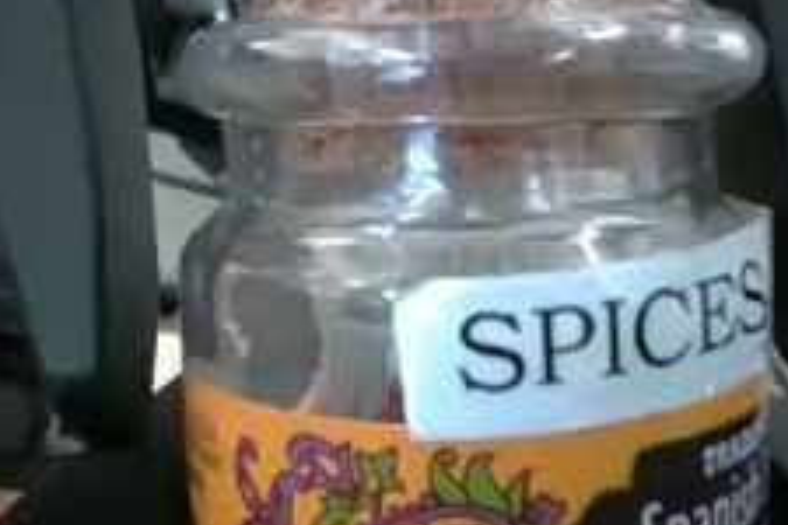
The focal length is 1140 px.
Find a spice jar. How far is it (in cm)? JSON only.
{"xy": [478, 271], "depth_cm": 6.3}
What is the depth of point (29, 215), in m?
0.075
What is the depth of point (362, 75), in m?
0.066
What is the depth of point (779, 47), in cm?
7.6
